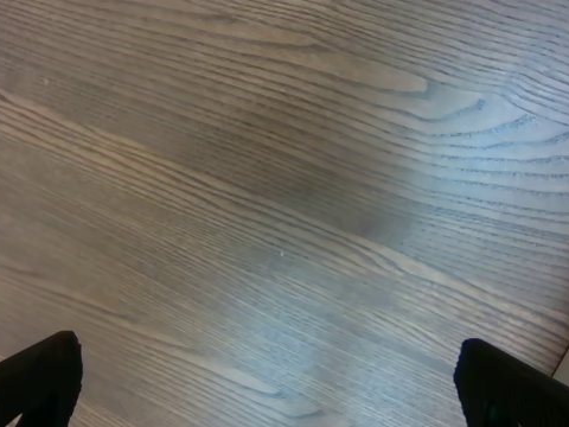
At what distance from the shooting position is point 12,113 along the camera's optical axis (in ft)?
1.142

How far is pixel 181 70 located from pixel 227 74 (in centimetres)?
3.8

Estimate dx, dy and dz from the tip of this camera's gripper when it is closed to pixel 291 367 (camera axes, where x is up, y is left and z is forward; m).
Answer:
(-0.102, -0.010, 0.245)

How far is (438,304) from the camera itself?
0.985ft

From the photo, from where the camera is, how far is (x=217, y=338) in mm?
350

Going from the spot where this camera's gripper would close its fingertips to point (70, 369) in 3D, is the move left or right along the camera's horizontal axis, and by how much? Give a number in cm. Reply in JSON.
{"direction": "left", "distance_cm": 4.6}

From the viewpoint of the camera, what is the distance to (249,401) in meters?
0.358

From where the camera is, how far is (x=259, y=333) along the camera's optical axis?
340mm

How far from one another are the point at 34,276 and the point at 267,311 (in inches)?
9.72

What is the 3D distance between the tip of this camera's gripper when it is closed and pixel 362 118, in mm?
224

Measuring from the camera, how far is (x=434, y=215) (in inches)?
11.30

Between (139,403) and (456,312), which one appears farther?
(139,403)

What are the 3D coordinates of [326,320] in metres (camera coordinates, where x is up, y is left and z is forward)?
(-0.090, -0.035, 0.323)

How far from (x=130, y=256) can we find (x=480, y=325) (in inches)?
11.84

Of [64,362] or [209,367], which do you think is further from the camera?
[209,367]

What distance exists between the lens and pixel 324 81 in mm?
284

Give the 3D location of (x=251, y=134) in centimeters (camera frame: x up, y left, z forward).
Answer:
(6.2, 2.6, 30.4)

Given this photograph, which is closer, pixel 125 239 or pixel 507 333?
pixel 507 333

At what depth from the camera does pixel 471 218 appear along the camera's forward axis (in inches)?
11.11

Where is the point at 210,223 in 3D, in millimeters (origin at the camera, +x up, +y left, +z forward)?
(-9, 64, 328)

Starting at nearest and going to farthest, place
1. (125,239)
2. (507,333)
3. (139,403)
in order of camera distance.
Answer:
(507,333) → (125,239) → (139,403)

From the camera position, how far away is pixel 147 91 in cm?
31.5

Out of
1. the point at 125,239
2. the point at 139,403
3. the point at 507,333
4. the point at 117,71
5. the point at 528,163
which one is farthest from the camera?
the point at 139,403

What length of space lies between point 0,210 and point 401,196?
1.254 ft

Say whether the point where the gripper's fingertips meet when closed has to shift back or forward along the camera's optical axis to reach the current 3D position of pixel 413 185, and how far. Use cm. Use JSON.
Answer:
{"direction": "forward", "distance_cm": 19.1}

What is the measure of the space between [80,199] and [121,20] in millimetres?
161

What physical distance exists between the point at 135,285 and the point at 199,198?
0.110 metres
